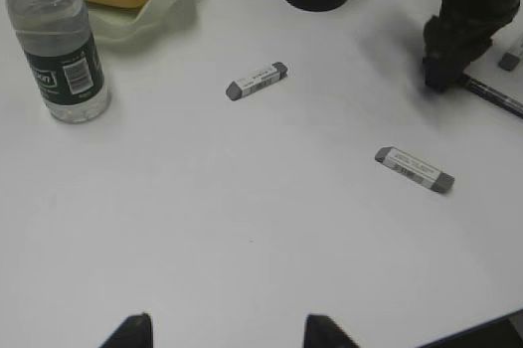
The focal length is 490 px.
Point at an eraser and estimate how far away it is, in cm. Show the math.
Location: (402, 162)
Edge pixels: (379, 151), (451, 187)
Size in the image = sqrt((451 - 379)^2 + (187 - 151)^2) = 80 px
Physical size: about 6.5 cm
Depth = focal length * physical size / size in the image = 490 * 6.5 / 80 = 39.8 cm
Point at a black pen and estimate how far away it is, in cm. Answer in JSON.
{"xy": [468, 83], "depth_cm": 47.3}
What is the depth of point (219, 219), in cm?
39.8
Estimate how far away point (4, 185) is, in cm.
41.8
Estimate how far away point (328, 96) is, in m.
0.473
